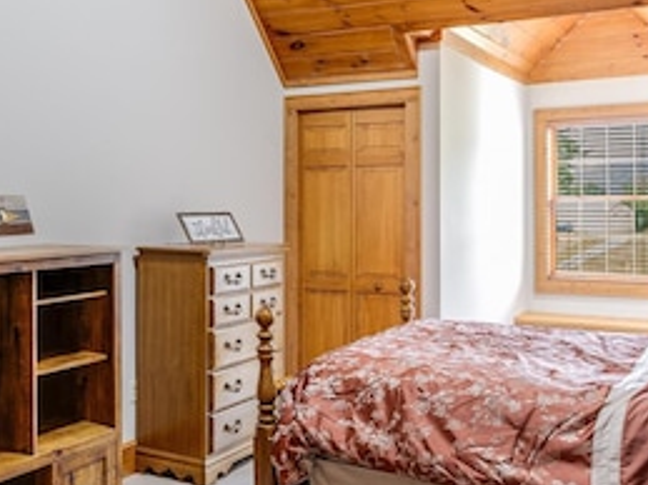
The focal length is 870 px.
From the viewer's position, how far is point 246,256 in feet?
14.1

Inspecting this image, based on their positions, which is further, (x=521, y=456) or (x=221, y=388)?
(x=221, y=388)

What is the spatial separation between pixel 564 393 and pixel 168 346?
6.47 ft

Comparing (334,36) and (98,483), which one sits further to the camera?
(334,36)

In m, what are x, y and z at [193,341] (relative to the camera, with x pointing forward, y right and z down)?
(4.06, -0.62, 0.47)

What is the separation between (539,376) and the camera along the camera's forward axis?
10.1 ft

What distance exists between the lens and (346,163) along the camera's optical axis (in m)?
5.69

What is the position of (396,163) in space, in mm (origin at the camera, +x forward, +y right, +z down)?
(5532, 424, -483)

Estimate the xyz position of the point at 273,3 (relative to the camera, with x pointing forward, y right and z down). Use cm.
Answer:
(533, -32, -144)

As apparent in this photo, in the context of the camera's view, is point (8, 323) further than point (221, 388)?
No

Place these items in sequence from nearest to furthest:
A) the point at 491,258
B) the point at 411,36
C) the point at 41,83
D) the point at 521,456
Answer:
the point at 521,456 < the point at 41,83 < the point at 411,36 < the point at 491,258

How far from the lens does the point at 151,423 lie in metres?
4.21

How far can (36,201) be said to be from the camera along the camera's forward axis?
11.8ft

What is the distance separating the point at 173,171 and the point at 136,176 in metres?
0.34

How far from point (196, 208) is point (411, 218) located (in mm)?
1406

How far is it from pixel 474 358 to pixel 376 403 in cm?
45

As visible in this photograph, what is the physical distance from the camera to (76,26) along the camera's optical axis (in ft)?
12.6

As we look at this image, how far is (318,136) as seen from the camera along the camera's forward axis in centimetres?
576

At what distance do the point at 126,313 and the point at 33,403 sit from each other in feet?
4.12

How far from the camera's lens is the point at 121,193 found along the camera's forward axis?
13.6ft

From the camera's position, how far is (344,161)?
5.69 m

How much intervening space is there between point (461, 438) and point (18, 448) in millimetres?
1524

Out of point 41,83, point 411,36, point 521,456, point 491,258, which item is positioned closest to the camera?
point 521,456
